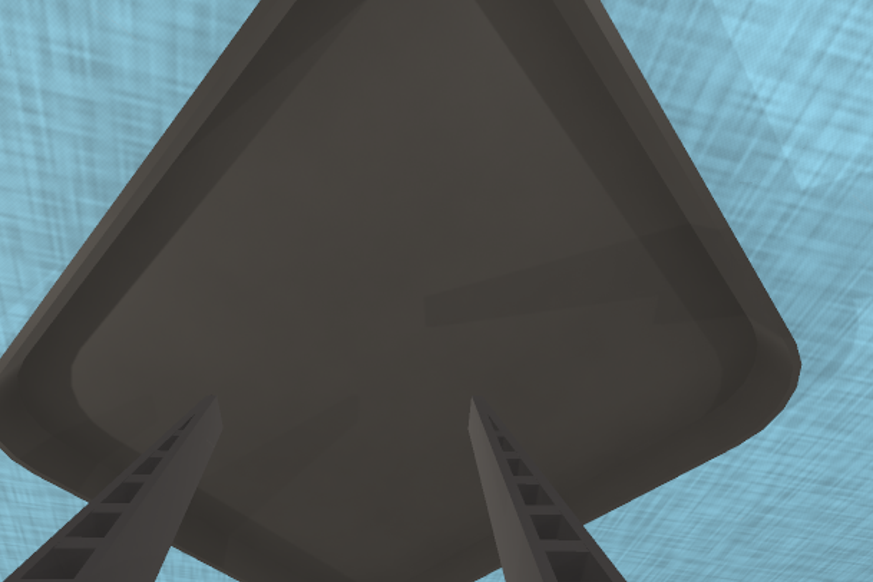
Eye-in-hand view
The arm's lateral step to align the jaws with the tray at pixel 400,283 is 22 mm to the right.
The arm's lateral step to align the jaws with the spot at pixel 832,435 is 268 mm to the right.
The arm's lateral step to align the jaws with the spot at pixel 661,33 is 112 mm to the right.
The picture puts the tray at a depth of 200 mm.
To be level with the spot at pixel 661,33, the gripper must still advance 51 mm.
